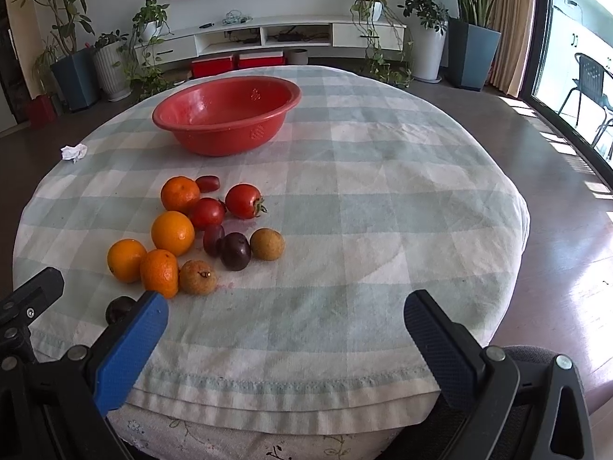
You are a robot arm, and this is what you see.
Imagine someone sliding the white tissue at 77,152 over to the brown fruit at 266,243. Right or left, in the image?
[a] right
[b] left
[a]

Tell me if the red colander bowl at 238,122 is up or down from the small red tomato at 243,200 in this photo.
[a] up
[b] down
[a]

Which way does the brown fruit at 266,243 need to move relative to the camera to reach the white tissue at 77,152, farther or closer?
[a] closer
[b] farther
[b]

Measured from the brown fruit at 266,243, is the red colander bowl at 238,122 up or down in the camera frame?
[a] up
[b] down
[a]

